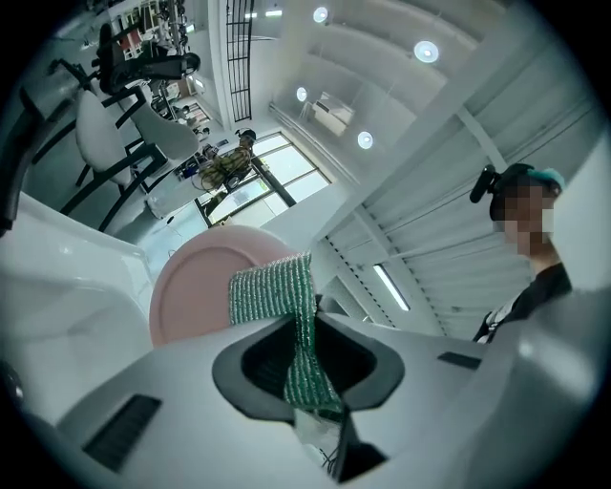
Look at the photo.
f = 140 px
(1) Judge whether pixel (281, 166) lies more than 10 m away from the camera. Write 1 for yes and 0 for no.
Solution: 0
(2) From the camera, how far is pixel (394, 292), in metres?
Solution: 2.32 m.
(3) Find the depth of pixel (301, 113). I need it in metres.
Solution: 4.40 m.
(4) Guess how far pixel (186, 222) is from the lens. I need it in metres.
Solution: 3.31 m.
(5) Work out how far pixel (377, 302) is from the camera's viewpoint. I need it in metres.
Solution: 3.87 m.
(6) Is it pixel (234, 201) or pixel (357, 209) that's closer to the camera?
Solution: Pixel (357, 209).
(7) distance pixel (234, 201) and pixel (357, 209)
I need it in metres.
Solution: 3.63 m.
